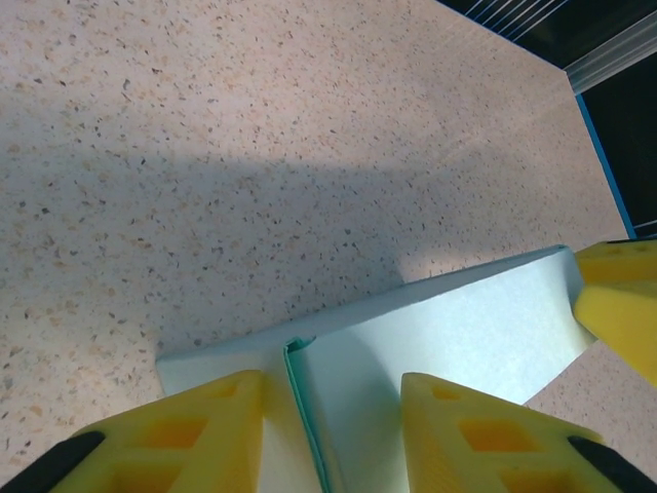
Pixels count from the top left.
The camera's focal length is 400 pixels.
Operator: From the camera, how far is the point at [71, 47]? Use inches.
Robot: About 7.1 inches.
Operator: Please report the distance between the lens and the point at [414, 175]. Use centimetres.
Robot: About 30.1 centimetres.
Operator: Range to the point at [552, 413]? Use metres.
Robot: About 0.314 metres.
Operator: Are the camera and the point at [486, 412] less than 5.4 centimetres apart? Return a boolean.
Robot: False
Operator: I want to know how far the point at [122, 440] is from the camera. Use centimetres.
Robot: About 6.2 centimetres.
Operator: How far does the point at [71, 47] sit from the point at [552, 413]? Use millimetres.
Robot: About 394 millimetres.
